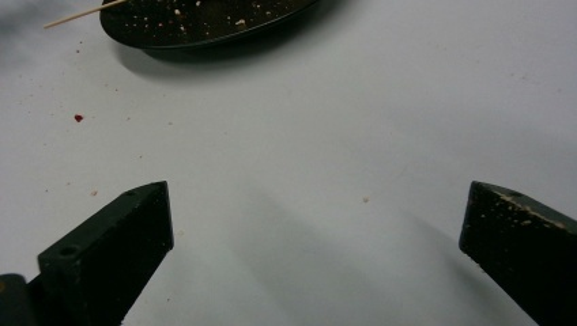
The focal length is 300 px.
depth of the surface at (x=56, y=65) - 23.9 cm
depth of the surface at (x=301, y=300) - 10.7 cm
depth of the surface at (x=512, y=90) - 14.2 cm
depth of the surface at (x=74, y=38) - 26.1 cm
depth of the surface at (x=290, y=208) - 12.9 cm
depth of the surface at (x=244, y=256) - 12.1 cm
range to the surface at (x=232, y=94) - 17.9 cm
